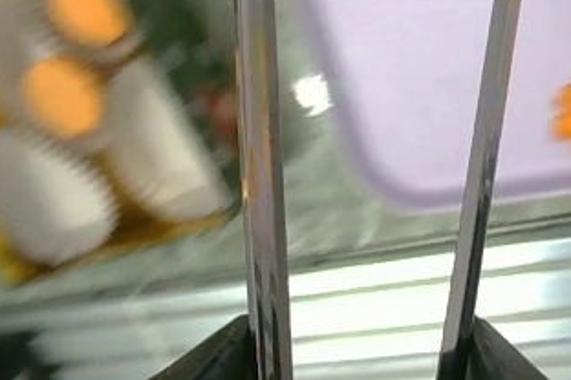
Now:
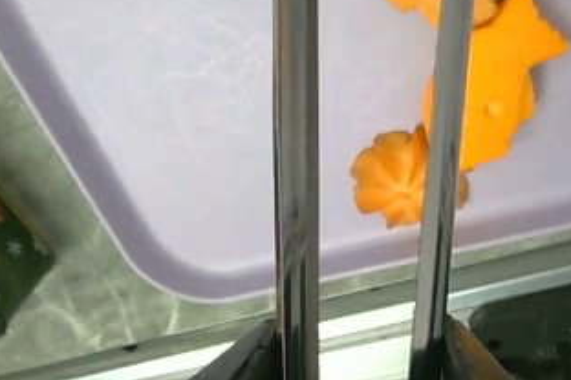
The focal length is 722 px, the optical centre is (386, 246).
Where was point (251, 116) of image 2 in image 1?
[476, 45]
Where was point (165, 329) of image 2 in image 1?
[360, 240]
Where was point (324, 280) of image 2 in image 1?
[514, 202]
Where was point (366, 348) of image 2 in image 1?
[539, 275]
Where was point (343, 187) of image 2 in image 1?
[545, 116]
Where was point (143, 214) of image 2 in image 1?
[365, 130]
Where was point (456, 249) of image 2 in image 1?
out of view
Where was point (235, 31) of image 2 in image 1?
out of view
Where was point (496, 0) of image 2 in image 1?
out of view
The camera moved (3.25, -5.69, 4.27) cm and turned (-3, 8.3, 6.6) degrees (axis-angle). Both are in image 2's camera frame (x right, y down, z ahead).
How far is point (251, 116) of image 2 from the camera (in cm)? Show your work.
In image 1: (476, 45)
Lens distortion: small
Corrected for the turn = (476, 45) rotated by (3, -8.3, -6.6) degrees = (346, 2)
Shift in y = 2 - 116 = -114 px
Pixels from centre = 2 - 246 = -244 px
Depth = (focal length * move down - pixels from centre * move ahead) / shift = (722 * (-5.69) - (-244) * 4.27) / (-114) = (-4108.18 - (-1041.88)) / (-114) = -3066.3 / (-114) = 26.9 cm
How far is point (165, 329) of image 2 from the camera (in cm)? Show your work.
In image 1: (360, 240)
Lens distortion: small
Corrected for the turn = (360, 240) rotated by (3, -8.3, -6.6) degrees = (251, 211)
Shift in y = 211 - 329 = -118 px
Pixels from centre = 211 - 246 = -35 px
Depth = (focal length * move down - pixels from centre * move ahead) / shift = (722 * (-5.69) - (-35) * 4.27) / (-118) = (-4108.18 - (-149.45)) / (-118) = -3958.73 / (-118) = 33.5 cm
